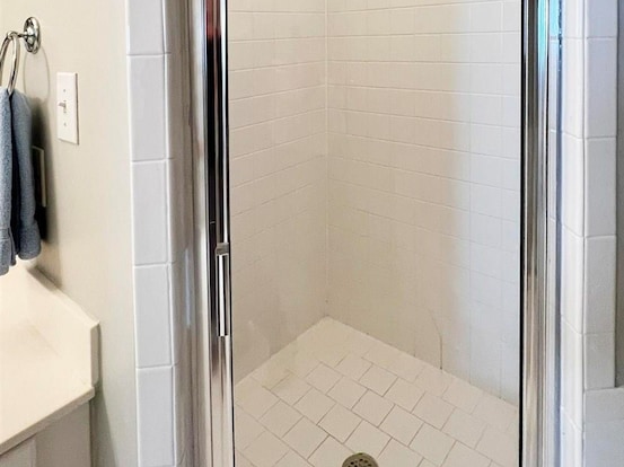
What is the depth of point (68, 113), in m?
1.10
